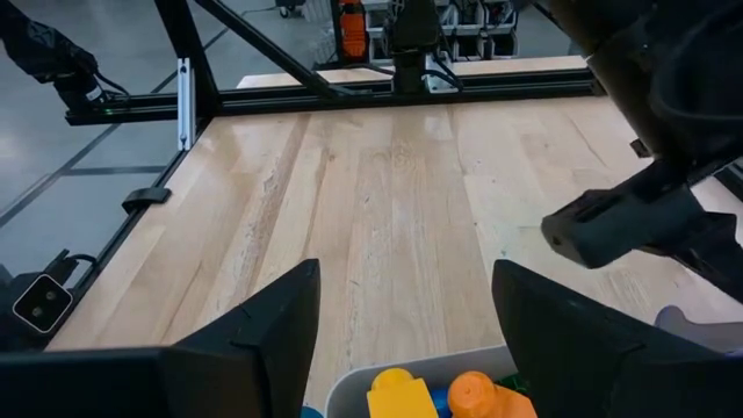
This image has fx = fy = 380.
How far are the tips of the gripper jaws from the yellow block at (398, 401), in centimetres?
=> 11
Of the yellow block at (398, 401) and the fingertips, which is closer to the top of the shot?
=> the fingertips
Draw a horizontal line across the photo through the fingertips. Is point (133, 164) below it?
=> no
